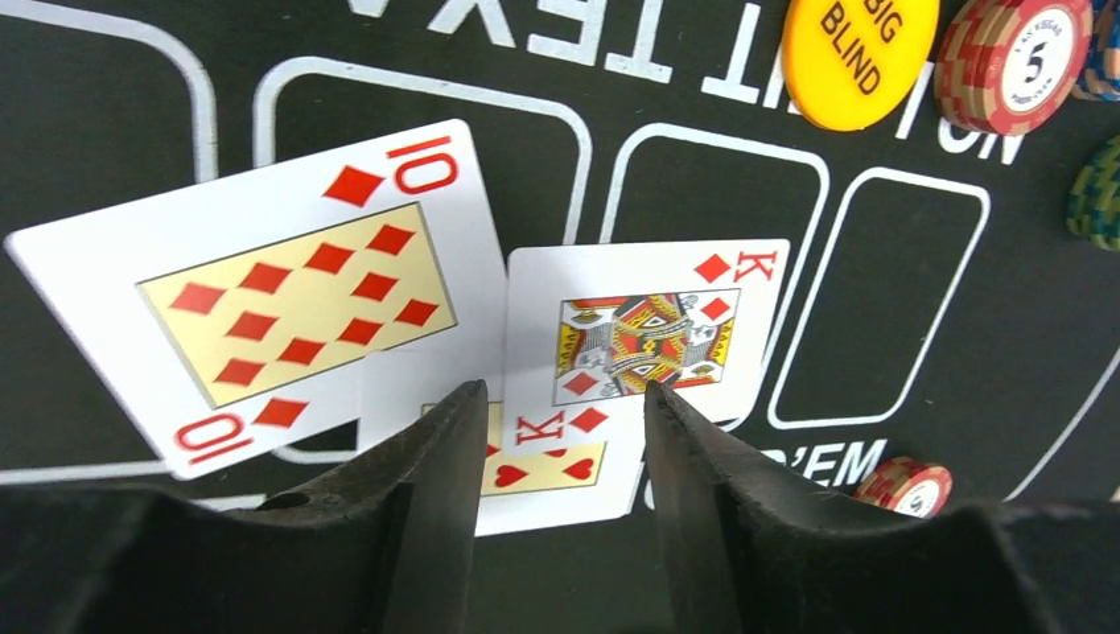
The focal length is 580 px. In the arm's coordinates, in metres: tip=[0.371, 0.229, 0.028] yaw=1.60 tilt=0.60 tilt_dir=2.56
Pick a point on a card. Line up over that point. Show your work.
Card: pixel (223, 287)
Spot straight below the gripper: (543, 400)
Error right in the picture ~ -0.072 m
Error up in the picture ~ 0.042 m
Picture right, in the arm's axes = (cos(yaw), sin(yaw)) = (cos(1.60), sin(1.60)) = (-0.029, 1.000)
Picture up, in the arm's axes = (-sin(yaw), cos(yaw)) = (-1.000, -0.029)
Move = error right * picture right + error up * picture up = -0.072 * (-0.029, 1.000) + 0.042 * (-1.000, -0.029) = (-0.040, -0.073) m
New position = tip + move = (0.371, 0.229) + (-0.040, -0.073) = (0.331, 0.156) m
Length of the move = sqrt((-0.040)**2 + (-0.073)**2) = 0.083 m
Lined up to begin with (within 0.02 m)? 0.083 >= 0.02, so no
